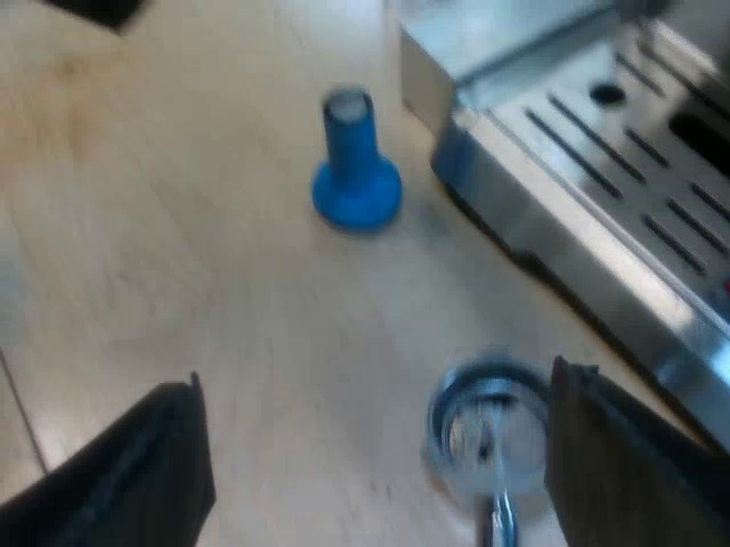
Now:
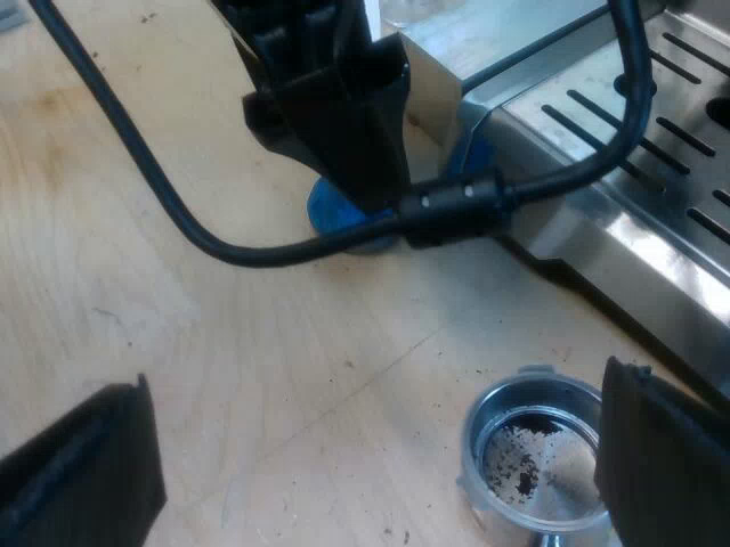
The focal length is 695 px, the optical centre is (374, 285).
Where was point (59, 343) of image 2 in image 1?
[89, 305]
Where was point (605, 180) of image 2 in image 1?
[573, 184]
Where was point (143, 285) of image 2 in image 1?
[162, 254]
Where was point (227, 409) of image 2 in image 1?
[237, 371]
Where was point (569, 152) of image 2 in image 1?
[546, 156]
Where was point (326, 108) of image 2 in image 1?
moved
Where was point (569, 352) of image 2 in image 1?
[535, 333]
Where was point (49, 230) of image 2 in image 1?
[75, 198]
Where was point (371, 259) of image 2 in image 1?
[366, 239]
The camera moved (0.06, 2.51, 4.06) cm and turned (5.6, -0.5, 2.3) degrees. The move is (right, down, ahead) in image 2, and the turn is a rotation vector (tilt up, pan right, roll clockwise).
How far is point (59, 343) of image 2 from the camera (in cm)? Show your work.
Same point in image 1: (89, 305)
Lens distortion: small
Without the rotation = (89, 305) rotated by (-5.6, 0.5, -2.3) degrees = (96, 385)
Shift in y = 385 - 343 = 42 px
Pixels from centre = 385 - 285 = 100 px
Depth = (focal length · move down - pixels from centre · move ahead) / shift = (695 · 2.51 - 100 · 4.06) / 42 = (1744.45 - 406) / 42 = 1338.45 / 42 = 31.9 cm
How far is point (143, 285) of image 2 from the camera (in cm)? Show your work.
Same point in image 1: (162, 254)
Lens distortion: small
Without the rotation = (162, 254) rotated by (-5.6, 0.5, -2.3) degrees = (169, 330)
Shift in y = 330 - 285 = 45 px
Pixels from centre = 330 - 285 = 45 px
Depth = (focal length · move down - pixels from centre · move ahead) / shift = (695 · 2.51 - 45 · 4.06) / 45 = (1744.45 - 182.7) / 45 = 1561.75 / 45 = 34.7 cm
